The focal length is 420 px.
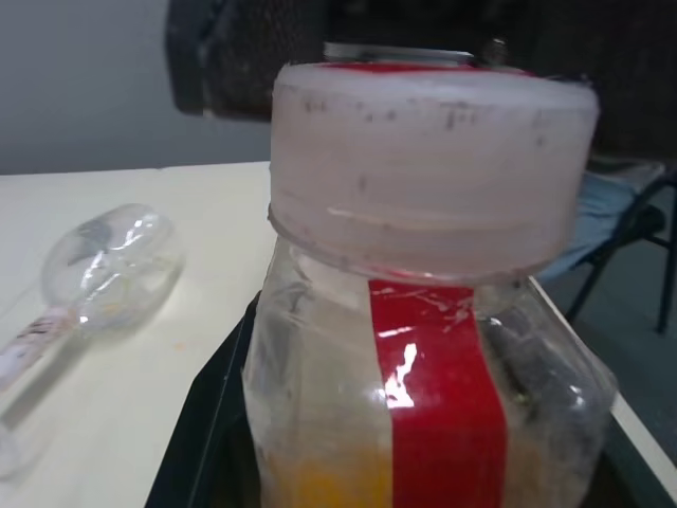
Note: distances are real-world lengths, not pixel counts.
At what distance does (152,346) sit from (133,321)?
0.085 feet

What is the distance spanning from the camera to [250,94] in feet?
0.200

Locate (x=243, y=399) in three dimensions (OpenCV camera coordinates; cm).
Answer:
(-1.4, 2.2, 6.3)

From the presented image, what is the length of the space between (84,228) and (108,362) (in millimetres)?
96

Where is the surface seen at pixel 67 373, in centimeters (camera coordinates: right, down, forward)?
(-17.6, 7.6, 26.8)

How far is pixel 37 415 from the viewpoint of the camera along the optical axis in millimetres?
239

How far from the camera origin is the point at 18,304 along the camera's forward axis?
33.6cm

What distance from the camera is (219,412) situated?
0.063 meters

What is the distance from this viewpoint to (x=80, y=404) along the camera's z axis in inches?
9.75

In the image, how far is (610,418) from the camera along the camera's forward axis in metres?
0.066

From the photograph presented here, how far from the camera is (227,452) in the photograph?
0.059 m

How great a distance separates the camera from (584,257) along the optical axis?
91.0 centimetres

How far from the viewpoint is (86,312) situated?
0.260 metres

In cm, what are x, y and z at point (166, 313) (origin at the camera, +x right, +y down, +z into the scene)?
(-13.1, 4.4, 31.6)
